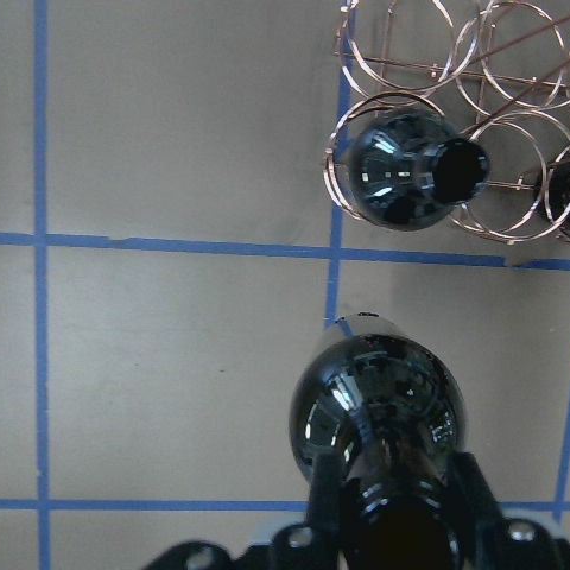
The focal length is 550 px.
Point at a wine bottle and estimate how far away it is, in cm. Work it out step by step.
Position in the image: (396, 151)
Opposite edges: (365, 215), (453, 127)
Span in the image = sqrt((453 - 365)^2 + (215 - 127)^2) = 124 px
Actual span ≈ 7.0 cm
Depth = focal length * actual span / span in the image = 550 * 7.0 / 124 = 31.0 cm
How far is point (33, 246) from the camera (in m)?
0.455
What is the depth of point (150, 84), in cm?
44.5
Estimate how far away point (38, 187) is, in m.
0.448
